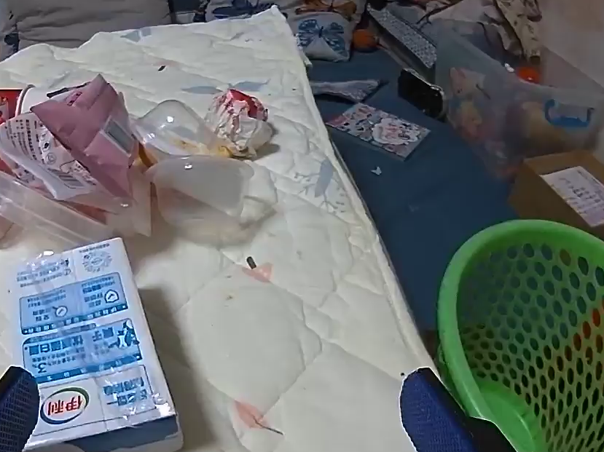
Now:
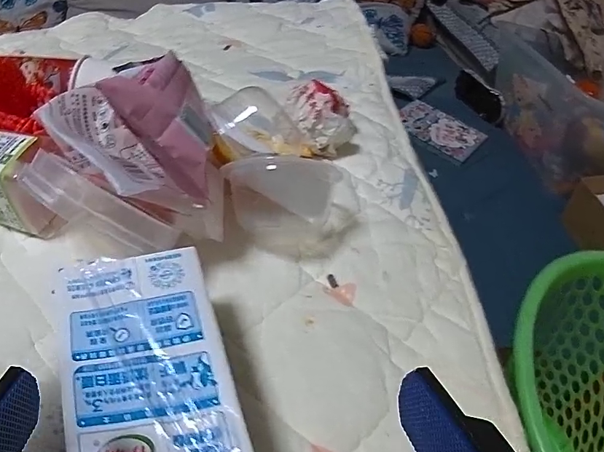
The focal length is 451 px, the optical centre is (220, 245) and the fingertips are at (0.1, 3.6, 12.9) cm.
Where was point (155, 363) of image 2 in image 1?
[88, 331]
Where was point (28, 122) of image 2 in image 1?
out of view
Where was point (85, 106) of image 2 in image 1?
[29, 129]
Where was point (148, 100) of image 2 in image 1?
[74, 118]
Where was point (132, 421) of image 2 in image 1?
[70, 377]
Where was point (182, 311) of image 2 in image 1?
[110, 288]
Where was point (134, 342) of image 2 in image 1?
[71, 316]
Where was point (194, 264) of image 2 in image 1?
[120, 251]
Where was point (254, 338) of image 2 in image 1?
[182, 316]
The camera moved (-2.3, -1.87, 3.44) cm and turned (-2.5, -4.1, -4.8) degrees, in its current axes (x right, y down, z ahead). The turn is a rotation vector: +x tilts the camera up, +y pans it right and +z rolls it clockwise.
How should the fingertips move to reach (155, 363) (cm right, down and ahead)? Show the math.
Same point in image 1: (88, 331)
Lens distortion: small
Without the rotation = (88, 331) rotated by (2.5, 4.1, 4.8) degrees = (117, 300)
Disparity in y = 300 - 363 = -63 px
Pixels from centre = 300 - 245 = 55 px
Depth = (focal length · move down - pixels from centre · move ahead) / disparity = (451 · (-1.87) - 55 · 3.44) / (-63) = (-843.37 - 189.2) / (-63) = -1032.57 / (-63) = 16.4 cm
Right of the camera = (x - centre x) · depth / focal length = (155 - 220) · 16.4 / 451 = -2.4 cm
Down from the camera = (y - centre y) · depth / focal length = (363 - 245) · 16.4 / 451 = 4.3 cm
Offset = (right, down, depth) - fingertips = (-2.4, 4.3, 16.4) - (0.1, 3.6, 12.9) = (-2.5, 0.7, 3.5) cm
Between the fingers? no
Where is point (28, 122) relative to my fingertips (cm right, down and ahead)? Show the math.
Same point in image 1: out of view, so can't triangulate
Depth ≈ 28.0 cm
Right of the camera ≈ -13.1 cm
Down from the camera ≈ -8.4 cm
Offset = (right, down, depth) - fingertips = (-13.1, -8.4, 28.0) - (0.1, 3.6, 12.9) = (-13.2, -12.0, 15.1) cm
Between the fingers? no
